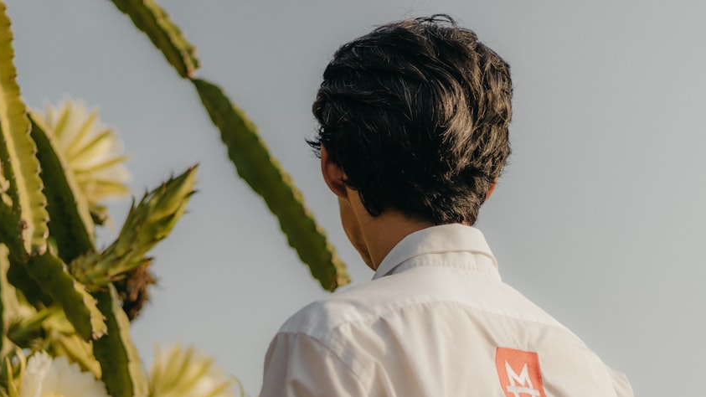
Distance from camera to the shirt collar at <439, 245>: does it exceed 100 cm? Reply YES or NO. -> YES.
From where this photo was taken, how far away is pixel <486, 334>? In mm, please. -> Approximately 1467 mm.
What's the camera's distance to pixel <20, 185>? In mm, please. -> Approximately 1667 mm.
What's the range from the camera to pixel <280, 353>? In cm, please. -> Approximately 140 cm.
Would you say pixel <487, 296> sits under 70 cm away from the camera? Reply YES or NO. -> NO.
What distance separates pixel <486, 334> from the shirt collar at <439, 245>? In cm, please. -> Approximately 10 cm.
